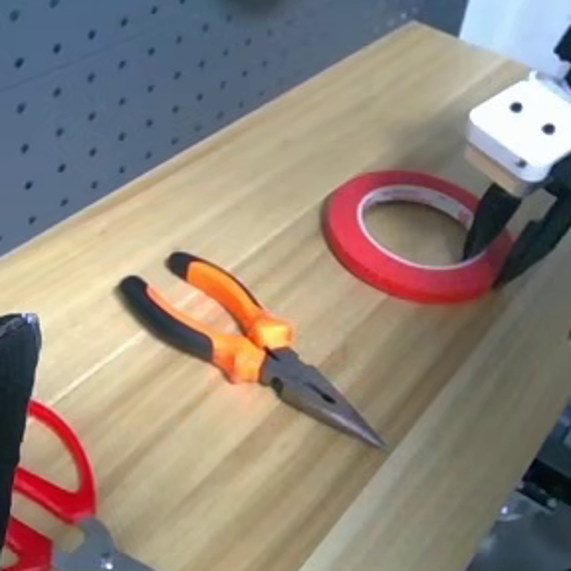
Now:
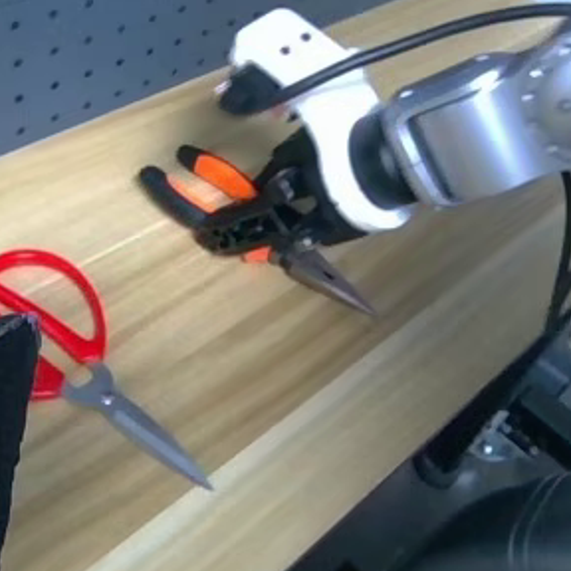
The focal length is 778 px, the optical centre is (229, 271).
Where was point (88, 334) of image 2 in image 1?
[72, 484]
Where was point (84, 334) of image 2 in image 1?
[67, 485]
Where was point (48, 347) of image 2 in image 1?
[29, 510]
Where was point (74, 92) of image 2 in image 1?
[16, 207]
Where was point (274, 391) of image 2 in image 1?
[299, 516]
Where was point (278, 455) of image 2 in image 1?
out of view
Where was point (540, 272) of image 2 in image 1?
[554, 324]
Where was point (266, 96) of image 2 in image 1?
moved
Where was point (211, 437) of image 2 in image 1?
out of view
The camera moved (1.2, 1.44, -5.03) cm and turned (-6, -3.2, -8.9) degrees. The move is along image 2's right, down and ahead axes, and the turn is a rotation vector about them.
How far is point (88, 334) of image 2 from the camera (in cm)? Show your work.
Match in image 1: (72, 484)
Lens distortion: small
Without the rotation = (72, 484) rotated by (6, 3.2, 8.9) degrees = (96, 375)
Disparity in y = 375 - 334 = 41 px
Pixels from centre = 375 - 271 = 104 px
Depth = (focal length * move down - pixels from centre * move ahead) / disparity = (778 * 1.44 - 104 * (-5.03)) / 41 = (1120.32 - (-523.12)) / 41 = 1643.44 / 41 = 40.1 cm
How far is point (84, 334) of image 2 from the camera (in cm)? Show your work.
Match in image 1: (67, 485)
Lens distortion: small
Without the rotation = (67, 485) rotated by (6, 3.2, 8.9) degrees = (91, 375)
Disparity in y = 375 - 334 = 41 px
Pixels from centre = 375 - 271 = 104 px
Depth = (focal length * move down - pixels from centre * move ahead) / disparity = (778 * 1.44 - 104 * (-5.03)) / 41 = (1120.32 - (-523.12)) / 41 = 1643.44 / 41 = 40.1 cm
